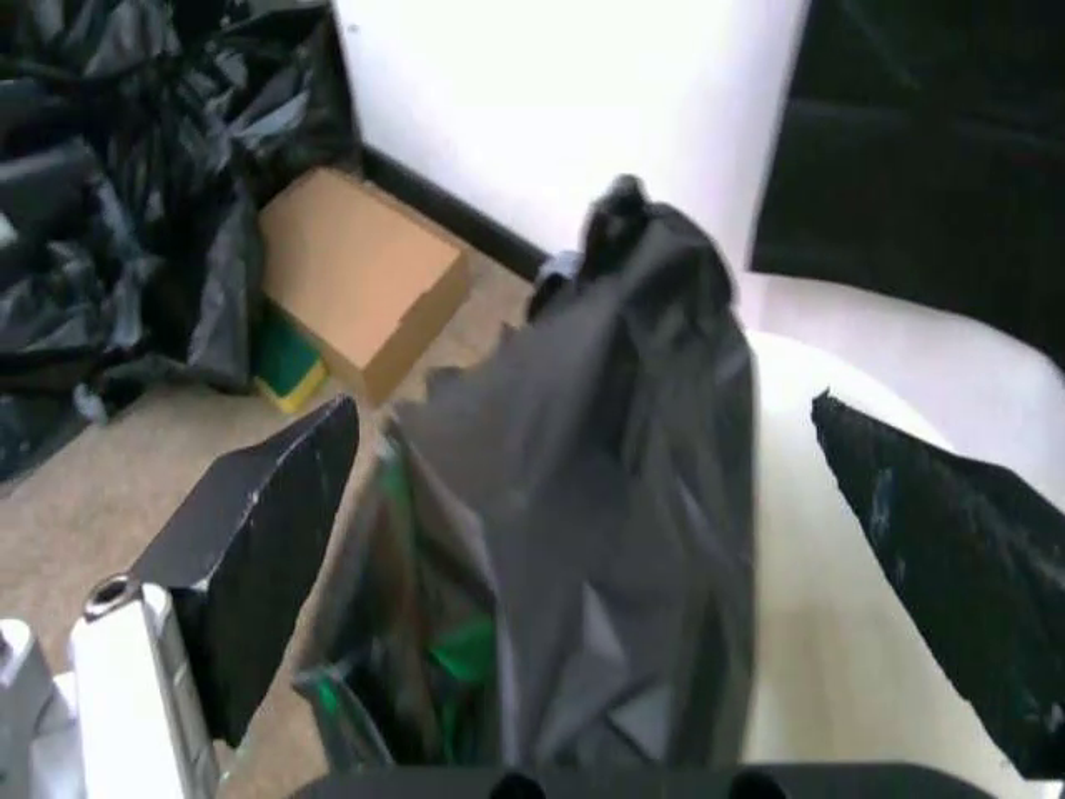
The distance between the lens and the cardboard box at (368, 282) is 27 in.
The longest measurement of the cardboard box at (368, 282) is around 11 in.
